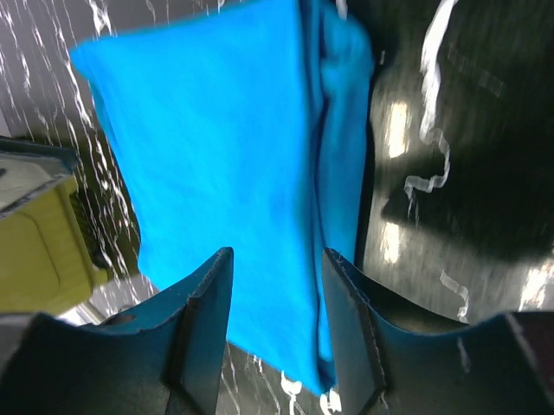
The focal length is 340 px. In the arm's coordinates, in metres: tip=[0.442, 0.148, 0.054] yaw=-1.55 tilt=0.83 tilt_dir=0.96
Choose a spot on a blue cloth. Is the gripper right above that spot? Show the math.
Blue cloth: pixel (231, 112)
Going straight down, the gripper lands at: (301, 240)
Gap right in the image ≈ -0.041 m
Gap up in the image ≈ 0.056 m
Image right, in the arm's axes = (cos(yaw), sin(yaw)) = (cos(-1.55), sin(-1.55)) = (0.021, -1.000)
Image up, in the arm's axes = (-sin(yaw), cos(yaw)) = (1.000, 0.021)
Move = gap right × image right + gap up × image up = -0.041 × (0.021, -1.000) + 0.056 × (1.000, 0.021) = (0.055, 0.042) m
New position = tip + move = (0.442, 0.148) + (0.055, 0.042) = (0.497, 0.190) m
Distance to move = √(0.055² + 0.042²) = 0.069 m
Lined up (within 0.02 m)? 0.069 ≥ 0.02, so no
